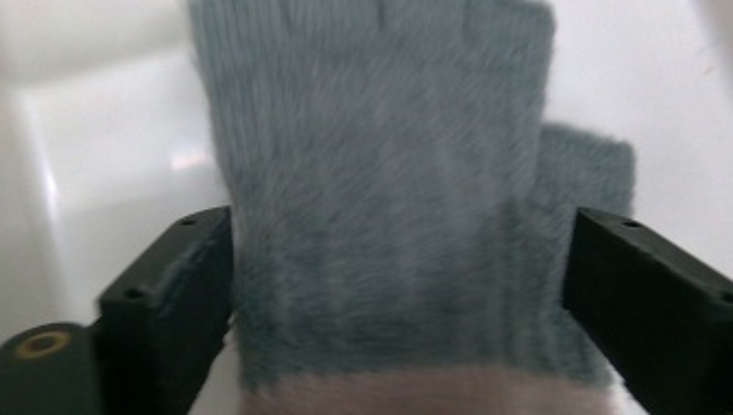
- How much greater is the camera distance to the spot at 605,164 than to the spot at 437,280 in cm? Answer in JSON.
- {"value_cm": 2.5}
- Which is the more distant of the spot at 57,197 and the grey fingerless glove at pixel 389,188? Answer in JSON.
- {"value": "spot at 57,197"}
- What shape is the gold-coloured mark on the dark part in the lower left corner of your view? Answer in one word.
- Ring
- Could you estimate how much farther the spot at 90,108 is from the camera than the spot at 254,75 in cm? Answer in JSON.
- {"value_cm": 2.7}
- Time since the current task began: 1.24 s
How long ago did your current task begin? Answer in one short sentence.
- The current task began 1.24 s ago.
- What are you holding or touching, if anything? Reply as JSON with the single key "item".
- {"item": "grey knitted fabric item, possibly a glove"}
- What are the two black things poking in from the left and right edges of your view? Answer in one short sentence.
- They are the fingers of your gripper.
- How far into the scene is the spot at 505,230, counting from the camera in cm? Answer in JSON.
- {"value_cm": 11.1}
